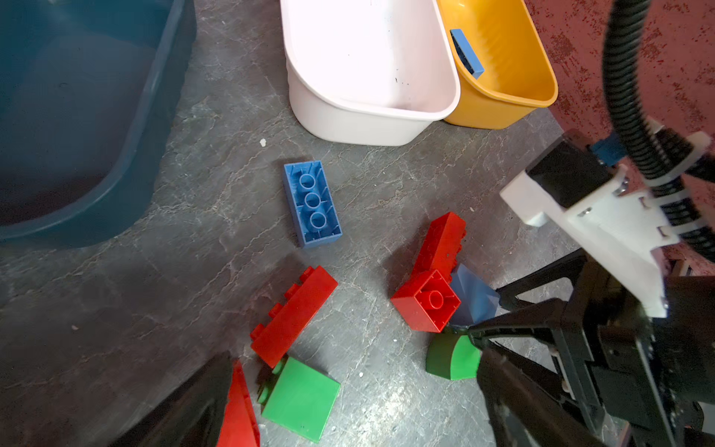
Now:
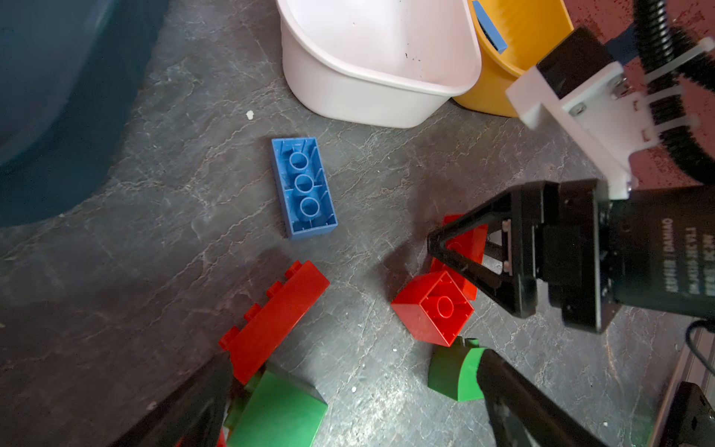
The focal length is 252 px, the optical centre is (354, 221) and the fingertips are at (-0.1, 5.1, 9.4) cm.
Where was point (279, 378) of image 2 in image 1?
[299, 364]
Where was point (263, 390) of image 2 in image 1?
[288, 373]
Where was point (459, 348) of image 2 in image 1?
[452, 337]
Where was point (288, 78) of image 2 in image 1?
[294, 109]
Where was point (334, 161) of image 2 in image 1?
[337, 178]
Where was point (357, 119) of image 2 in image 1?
[355, 142]
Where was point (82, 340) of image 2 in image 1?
[138, 338]
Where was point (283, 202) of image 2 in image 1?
[295, 216]
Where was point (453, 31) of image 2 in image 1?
[435, 61]
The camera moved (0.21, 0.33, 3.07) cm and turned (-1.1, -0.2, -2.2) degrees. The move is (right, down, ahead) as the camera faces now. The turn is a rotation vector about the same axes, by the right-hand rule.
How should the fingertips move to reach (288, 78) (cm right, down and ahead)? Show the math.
In image 1: (294, 109)
Lens distortion: small
Corrected for the turn = (294, 109) rotated by (1.1, 0.2, 2.2) degrees = (299, 101)
Shift in y = 101 - 78 = 23 px
Pixels from centre = 101 - 221 = -120 px
Depth = (focal length * move down - pixels from centre * move ahead) / shift = (252 * 0.33 - (-120) * 3.07) / 23 = (83.16 - (-368.4)) / 23 = 451.56 / 23 = 19.6 cm
Right of the camera ~ -5.2 cm
Down from the camera ~ -10.5 cm
From the fingertips = (right, down, depth) - fingertips = (-5.2, -10.5, 19.6) - (-0.1, 5.1, 9.4) = (-5.1, -15.6, 10.2) cm
Between the fingers? no
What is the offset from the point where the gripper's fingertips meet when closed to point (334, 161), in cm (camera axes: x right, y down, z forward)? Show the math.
In image 1: (337, 178)
Lens distortion: small
Corrected for the turn = (337, 178) rotated by (1.1, 0.2, 2.2) degrees = (340, 172)
Shift in y = 172 - 161 = 11 px
Pixels from centre = 172 - 221 = -49 px
Depth = (focal length * move down - pixels from centre * move ahead) / shift = (252 * 0.33 - (-49) * 3.07) / 11 = (83.16 - (-150.43)) / 11 = 233.59 / 11 = 21.2 cm
Right of the camera ~ -1.7 cm
Down from the camera ~ -4.7 cm
From the fingertips = (right, down, depth) - fingertips = (-1.7, -4.7, 21.2) - (-0.1, 5.1, 9.4) = (-1.6, -9.8, 11.8) cm
Between the fingers? no
